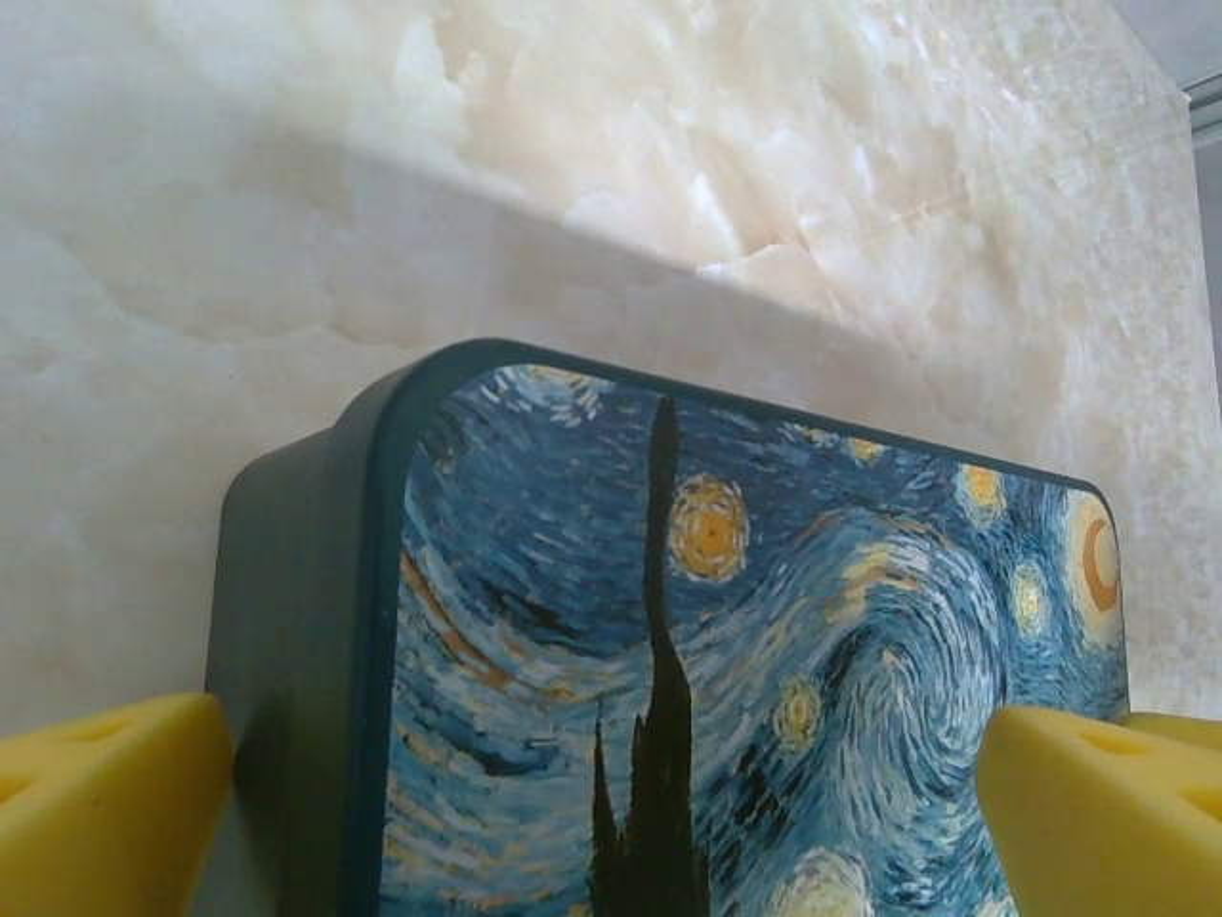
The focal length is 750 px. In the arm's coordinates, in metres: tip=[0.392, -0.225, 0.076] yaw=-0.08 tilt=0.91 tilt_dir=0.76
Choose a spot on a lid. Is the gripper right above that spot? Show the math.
Lid: pixel (764, 633)
Where the gripper would land: (604, 739)
Gap right in the image ≈ 0.013 m
Gap up in the image ≈ 0.013 m
Image right, in the arm's axes = (cos(yaw), sin(yaw)) = (cos(-0.08), sin(-0.08)) = (0.997, -0.080)
Image up, in the arm's axes = (-sin(yaw), cos(yaw)) = (0.080, 0.997)
Move = gap right * image right + gap up * image up = 0.013 * (0.997, -0.080) + 0.013 * (0.080, 0.997) = (0.014, 0.012) m
New position = tip + move = (0.392, -0.225) + (0.014, 0.012) = (0.406, -0.213) m
Length of the move = sqrt(0.014^2 + 0.012^2) = 0.018 m
Lined up (within 0.02 m)? 0.018 < 0.02, so yes
